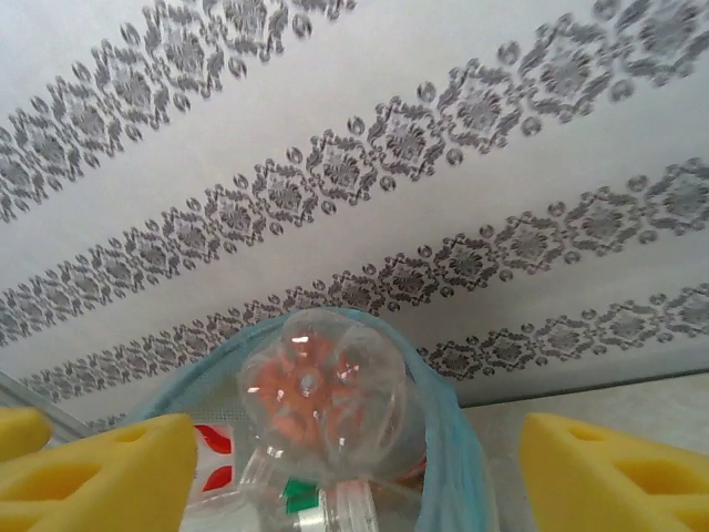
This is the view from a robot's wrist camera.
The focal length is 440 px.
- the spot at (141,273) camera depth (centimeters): 49.0
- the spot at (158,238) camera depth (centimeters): 45.1
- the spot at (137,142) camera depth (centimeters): 38.0
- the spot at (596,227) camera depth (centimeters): 36.5
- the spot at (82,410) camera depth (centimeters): 73.9
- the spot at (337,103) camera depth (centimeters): 33.1
